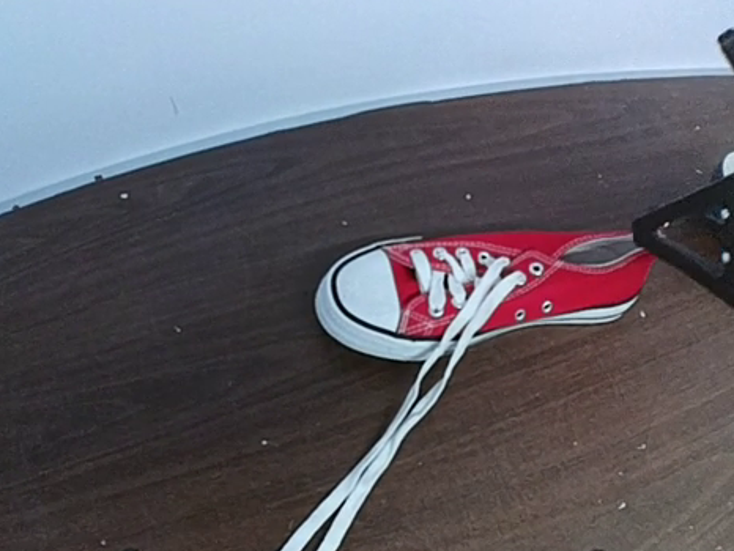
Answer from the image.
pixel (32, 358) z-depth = 14.1 inches
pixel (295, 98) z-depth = 19.9 inches
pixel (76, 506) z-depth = 11.7 inches
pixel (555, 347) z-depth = 14.8 inches
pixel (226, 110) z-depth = 19.3 inches
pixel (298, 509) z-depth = 12.1 inches
